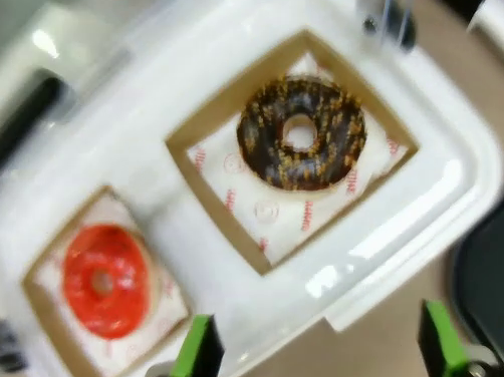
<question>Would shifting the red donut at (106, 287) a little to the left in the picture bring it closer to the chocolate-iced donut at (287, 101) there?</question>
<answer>No.</answer>
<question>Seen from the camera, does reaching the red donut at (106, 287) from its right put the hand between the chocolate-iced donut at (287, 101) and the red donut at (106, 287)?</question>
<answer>Yes.</answer>
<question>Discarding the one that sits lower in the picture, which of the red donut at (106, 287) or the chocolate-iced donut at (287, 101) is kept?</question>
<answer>The chocolate-iced donut.</answer>
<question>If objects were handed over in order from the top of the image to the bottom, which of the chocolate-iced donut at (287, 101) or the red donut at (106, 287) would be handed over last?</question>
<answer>The red donut.</answer>
